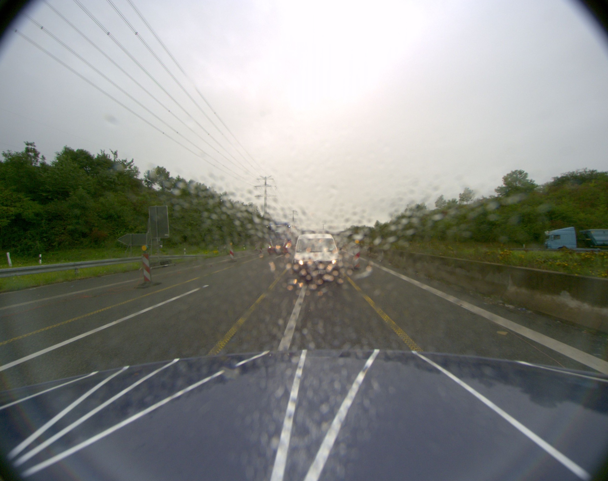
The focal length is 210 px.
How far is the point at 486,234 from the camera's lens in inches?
1816

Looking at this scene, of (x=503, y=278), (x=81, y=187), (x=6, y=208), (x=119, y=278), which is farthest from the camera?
(x=81, y=187)

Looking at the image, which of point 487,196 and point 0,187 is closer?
point 0,187

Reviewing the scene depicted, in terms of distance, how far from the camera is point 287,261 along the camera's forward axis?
16.8 meters

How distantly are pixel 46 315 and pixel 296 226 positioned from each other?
27.2 metres

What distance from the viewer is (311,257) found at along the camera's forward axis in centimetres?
754

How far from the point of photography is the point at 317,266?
6778mm

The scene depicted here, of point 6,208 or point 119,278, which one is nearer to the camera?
point 119,278

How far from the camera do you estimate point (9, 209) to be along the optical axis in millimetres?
20288

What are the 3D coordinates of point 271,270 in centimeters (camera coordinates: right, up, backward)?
(-190, -154, -1190)

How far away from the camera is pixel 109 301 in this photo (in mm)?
6371

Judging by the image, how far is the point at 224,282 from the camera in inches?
345

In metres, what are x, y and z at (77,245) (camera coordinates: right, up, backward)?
(-26.02, -0.29, -24.41)

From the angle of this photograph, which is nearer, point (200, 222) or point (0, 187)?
point (0, 187)

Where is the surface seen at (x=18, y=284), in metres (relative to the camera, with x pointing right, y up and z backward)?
(-11.19, -1.62, -8.35)

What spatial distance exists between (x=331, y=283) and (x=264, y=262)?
29.9ft

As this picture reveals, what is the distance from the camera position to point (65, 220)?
81.1 ft

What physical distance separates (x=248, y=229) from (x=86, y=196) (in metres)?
32.1

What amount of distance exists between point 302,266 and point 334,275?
1.30 meters

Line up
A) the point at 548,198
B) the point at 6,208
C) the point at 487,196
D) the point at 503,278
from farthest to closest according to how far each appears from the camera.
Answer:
the point at 487,196
the point at 548,198
the point at 6,208
the point at 503,278

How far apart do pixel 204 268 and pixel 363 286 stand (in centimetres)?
1065

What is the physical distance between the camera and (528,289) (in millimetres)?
4332

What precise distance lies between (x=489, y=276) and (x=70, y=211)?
3677 cm
